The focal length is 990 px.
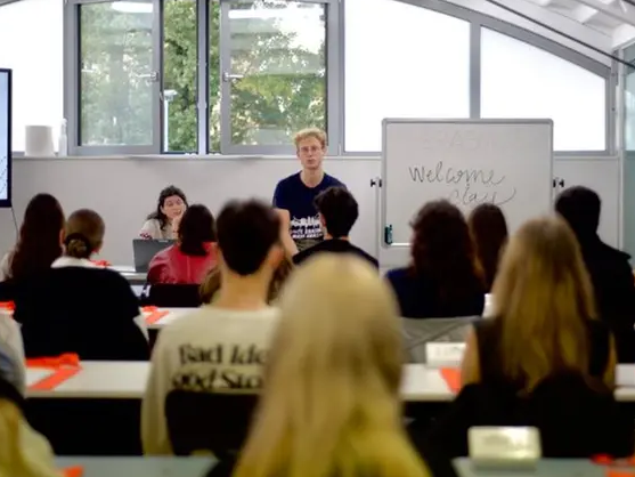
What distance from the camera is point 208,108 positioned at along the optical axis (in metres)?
8.16

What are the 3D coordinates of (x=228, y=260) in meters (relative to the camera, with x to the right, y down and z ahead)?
(-0.23, 0.06, 2.55)

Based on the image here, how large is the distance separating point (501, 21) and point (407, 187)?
176 centimetres

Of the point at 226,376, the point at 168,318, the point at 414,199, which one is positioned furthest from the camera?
the point at 414,199

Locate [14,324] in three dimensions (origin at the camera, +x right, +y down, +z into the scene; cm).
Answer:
(-90, 26, 296)

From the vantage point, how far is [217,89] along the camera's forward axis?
26.7ft

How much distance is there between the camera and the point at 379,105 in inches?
320

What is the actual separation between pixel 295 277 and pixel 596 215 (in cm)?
285

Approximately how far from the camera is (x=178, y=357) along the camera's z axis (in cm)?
246

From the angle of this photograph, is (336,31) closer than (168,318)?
No

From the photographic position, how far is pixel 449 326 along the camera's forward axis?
3.46 metres

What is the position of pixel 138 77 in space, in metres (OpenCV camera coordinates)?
(-1.47, -1.32, 8.16)

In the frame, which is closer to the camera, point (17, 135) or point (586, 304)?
point (586, 304)

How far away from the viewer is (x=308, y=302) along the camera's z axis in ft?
4.56

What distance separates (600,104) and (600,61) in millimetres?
351

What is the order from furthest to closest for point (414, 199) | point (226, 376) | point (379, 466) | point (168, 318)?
point (414, 199) → point (168, 318) → point (226, 376) → point (379, 466)

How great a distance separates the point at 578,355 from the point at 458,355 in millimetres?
891

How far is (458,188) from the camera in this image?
7.26m

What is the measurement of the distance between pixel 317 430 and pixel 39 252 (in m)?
2.59

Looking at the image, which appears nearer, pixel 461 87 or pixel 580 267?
pixel 580 267

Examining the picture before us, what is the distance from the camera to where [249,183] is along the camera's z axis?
785cm

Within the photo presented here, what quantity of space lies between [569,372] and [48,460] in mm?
1240

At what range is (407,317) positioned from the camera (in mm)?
3450
